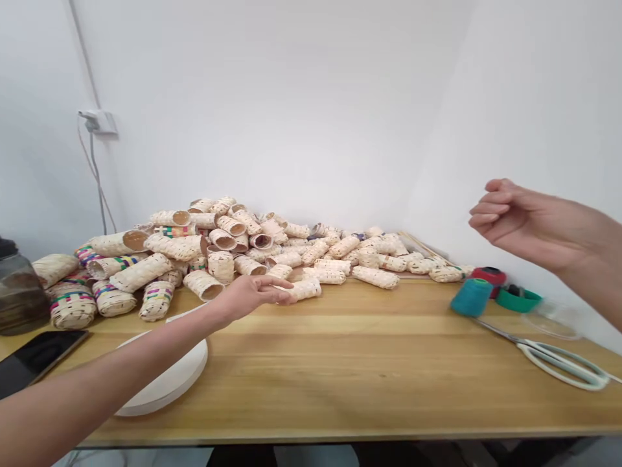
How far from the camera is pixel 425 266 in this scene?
2.217ft

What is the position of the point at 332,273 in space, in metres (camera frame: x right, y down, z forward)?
(0.054, 0.143, 0.568)

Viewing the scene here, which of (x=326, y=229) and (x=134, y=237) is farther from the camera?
(x=326, y=229)

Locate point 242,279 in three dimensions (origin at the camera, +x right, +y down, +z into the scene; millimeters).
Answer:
(-98, 86, 280)

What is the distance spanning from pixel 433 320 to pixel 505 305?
221mm

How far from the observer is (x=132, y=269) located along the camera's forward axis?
1.328 feet

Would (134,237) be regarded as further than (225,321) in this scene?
Yes

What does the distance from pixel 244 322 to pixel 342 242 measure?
0.417 metres

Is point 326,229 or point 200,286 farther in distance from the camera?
point 326,229

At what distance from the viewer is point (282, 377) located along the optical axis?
291mm

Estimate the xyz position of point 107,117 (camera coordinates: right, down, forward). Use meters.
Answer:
(-0.682, -0.517, 0.606)

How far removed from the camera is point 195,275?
1.513ft

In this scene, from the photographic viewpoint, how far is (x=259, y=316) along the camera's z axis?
1.354 ft

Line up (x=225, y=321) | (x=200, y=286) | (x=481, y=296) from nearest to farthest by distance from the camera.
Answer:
(x=225, y=321)
(x=200, y=286)
(x=481, y=296)

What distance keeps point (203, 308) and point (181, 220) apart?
0.451 meters

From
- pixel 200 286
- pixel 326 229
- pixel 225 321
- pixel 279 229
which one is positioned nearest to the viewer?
pixel 225 321

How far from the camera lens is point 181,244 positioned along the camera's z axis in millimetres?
470

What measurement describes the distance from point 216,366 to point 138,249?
1.405 feet

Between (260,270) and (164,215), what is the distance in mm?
335

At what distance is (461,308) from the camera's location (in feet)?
1.631

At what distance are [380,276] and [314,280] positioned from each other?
7.51 inches

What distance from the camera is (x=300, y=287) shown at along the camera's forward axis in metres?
0.476

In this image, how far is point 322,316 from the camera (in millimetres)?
433
